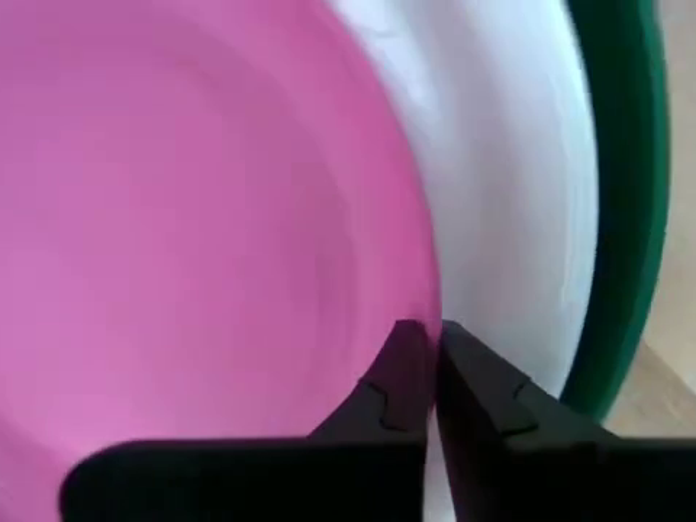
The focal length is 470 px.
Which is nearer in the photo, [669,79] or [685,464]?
[685,464]

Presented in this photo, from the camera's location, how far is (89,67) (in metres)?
0.133

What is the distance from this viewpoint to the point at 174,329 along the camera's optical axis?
145mm

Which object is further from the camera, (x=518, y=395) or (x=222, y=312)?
(x=222, y=312)

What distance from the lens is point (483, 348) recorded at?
8.7cm

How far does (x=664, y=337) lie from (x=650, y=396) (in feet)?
0.058

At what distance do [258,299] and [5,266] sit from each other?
0.268ft

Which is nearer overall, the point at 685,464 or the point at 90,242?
the point at 685,464

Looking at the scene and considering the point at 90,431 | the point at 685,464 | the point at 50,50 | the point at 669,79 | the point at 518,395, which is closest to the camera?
the point at 685,464

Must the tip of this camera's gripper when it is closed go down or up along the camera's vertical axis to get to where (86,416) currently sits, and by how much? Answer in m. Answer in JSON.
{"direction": "down", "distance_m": 0.031}

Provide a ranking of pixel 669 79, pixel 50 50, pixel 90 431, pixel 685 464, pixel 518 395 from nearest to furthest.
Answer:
pixel 685 464
pixel 518 395
pixel 669 79
pixel 50 50
pixel 90 431

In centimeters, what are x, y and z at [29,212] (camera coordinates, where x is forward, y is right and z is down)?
(14.8, -9.4, -1.4)

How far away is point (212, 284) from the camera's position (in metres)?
0.139

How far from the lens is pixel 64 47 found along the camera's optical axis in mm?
133

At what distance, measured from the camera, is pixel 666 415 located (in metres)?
0.121

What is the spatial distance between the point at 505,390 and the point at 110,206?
0.122 m

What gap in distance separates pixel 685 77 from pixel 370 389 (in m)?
0.108

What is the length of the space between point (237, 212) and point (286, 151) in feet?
0.074

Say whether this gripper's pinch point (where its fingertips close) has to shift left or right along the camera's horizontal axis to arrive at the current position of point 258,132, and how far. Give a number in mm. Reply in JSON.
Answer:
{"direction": "left", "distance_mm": 44}

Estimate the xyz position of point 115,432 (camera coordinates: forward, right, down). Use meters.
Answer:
(0.155, -0.073, 0.054)

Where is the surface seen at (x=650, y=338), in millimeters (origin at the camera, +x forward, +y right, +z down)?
(120, 82, 21)

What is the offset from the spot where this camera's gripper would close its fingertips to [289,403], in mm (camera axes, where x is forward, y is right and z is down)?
(30, -37, 23)

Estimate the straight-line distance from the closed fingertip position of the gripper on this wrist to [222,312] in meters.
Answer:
0.065

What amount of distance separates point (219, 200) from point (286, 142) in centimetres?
2.6

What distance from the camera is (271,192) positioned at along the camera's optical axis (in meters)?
0.127

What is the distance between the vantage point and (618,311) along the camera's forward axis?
11.8 centimetres

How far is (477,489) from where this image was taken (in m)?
0.070
